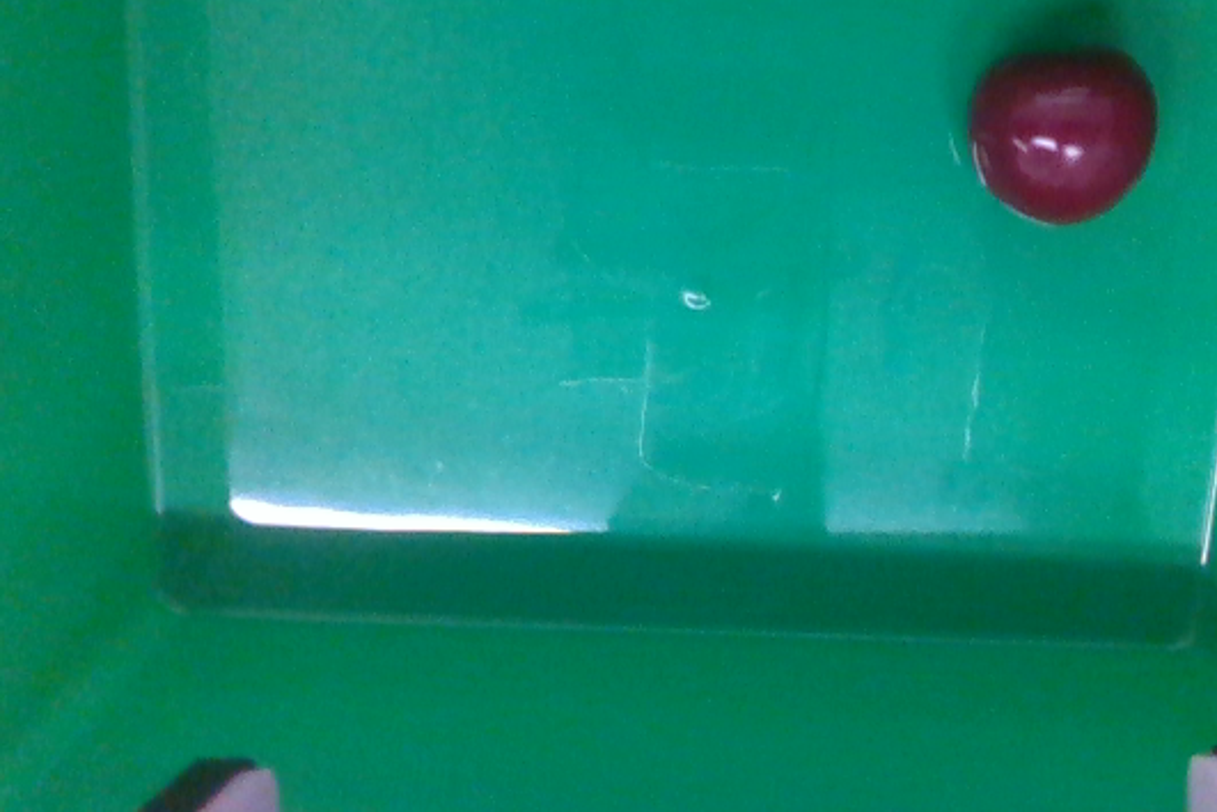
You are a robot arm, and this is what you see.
Estimate the distance that separates the green plastic tray near (553, 397) and the dark red fruit near (1062, 125).
A. 12 cm
B. 8 cm
C. 18 cm
-> C.
how far away is the green plastic tray near (553, 397) from the camera in this shot
A. 44 cm
B. 21 cm
-> A.
Planning a pinch grasp on the dark red fruit near (1062, 125): how wide is it?
A. 3 cm
B. 19 cm
C. 10 cm
D. 5 cm
-> D.
What's the depth to the dark red fruit near (1062, 125)?
A. 38 cm
B. 26 cm
C. 18 cm
D. 56 cm
-> A.
